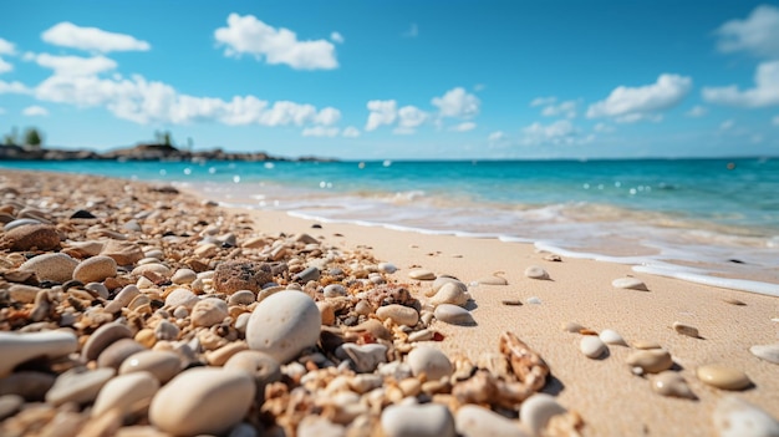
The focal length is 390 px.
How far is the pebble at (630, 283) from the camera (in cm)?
53.6
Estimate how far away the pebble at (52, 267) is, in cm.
42.4
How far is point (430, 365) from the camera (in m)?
0.29
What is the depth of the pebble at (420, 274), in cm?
55.2
